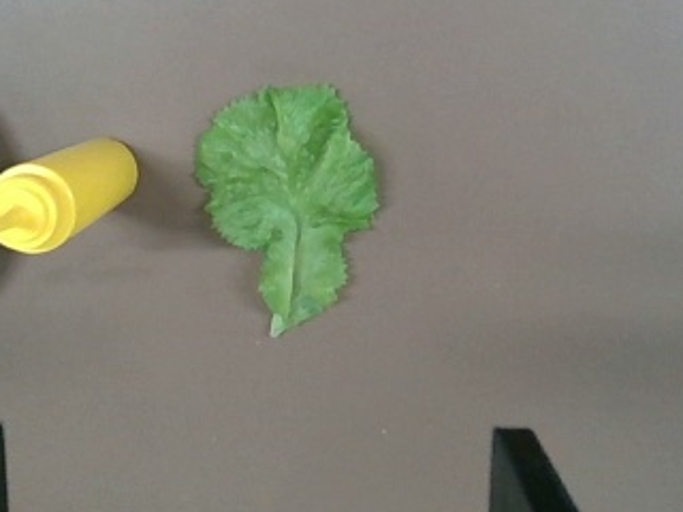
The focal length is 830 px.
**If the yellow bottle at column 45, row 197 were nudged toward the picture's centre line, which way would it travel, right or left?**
Right.

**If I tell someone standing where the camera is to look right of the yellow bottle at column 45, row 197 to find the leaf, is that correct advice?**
Yes.

